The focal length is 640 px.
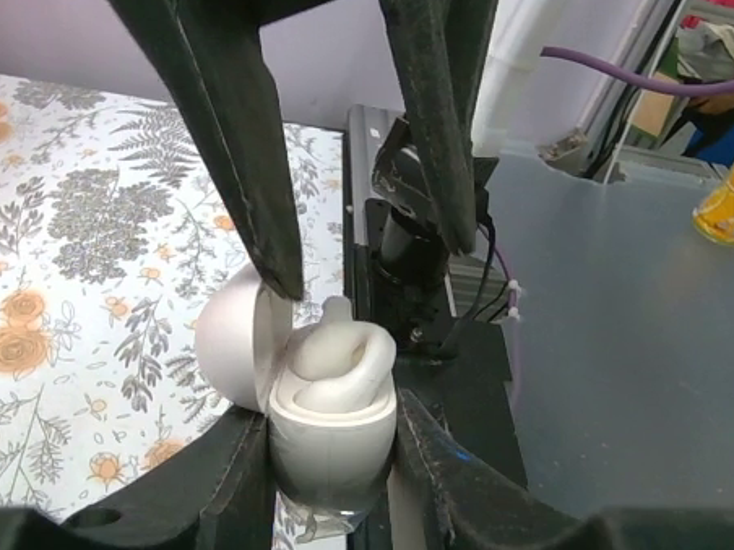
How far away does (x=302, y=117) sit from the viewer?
2.592 ft

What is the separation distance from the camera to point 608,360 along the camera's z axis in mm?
562

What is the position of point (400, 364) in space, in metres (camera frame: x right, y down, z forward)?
(0.026, 0.071, 0.501)

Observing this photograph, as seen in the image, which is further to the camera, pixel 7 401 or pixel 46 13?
pixel 46 13

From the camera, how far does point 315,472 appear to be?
0.359 feet

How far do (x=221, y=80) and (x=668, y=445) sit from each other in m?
0.502

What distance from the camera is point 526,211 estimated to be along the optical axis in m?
0.713

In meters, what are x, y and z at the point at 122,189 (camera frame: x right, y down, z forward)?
(-0.225, -0.079, 0.583)

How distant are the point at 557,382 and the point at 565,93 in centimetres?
40.5

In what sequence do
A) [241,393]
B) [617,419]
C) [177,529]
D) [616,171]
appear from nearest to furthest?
[177,529] < [241,393] < [617,419] < [616,171]

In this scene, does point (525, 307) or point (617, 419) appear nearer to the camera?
point (617, 419)

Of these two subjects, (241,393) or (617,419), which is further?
(617,419)

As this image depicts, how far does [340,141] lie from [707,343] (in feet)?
1.412

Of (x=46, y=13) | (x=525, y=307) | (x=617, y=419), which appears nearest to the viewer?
(x=617, y=419)

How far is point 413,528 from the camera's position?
8.5 cm

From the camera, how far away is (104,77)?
734 millimetres

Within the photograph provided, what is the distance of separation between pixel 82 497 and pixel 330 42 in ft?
1.820

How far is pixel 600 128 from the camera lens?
2.567ft

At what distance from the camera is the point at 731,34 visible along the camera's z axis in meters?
1.304

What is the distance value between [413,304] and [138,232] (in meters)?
0.244

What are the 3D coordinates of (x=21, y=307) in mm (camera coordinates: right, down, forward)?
(-254, 24, 456)

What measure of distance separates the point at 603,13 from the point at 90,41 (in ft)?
1.844

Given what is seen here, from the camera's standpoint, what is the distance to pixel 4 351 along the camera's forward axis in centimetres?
42.5
